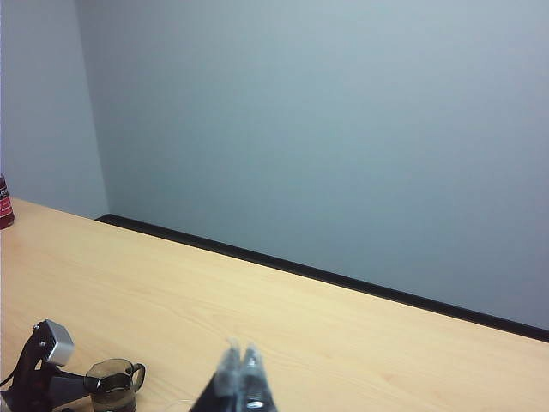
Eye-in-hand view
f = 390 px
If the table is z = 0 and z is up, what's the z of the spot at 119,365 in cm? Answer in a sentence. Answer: Measured up from the table, the spot at 119,365 is at 5.3 cm.
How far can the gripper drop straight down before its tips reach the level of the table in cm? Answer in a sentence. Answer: To bring its tips level with the table, the hand must descend 36.5 cm.
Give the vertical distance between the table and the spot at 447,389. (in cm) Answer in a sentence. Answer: The spot at 447,389 is 0.0 cm above the table.
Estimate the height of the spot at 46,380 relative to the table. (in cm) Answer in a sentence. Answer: Relative to the table, the height of the spot at 46,380 is 6.2 cm.
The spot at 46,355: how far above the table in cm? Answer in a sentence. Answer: Relative to the table, the height of the spot at 46,355 is 13.5 cm.
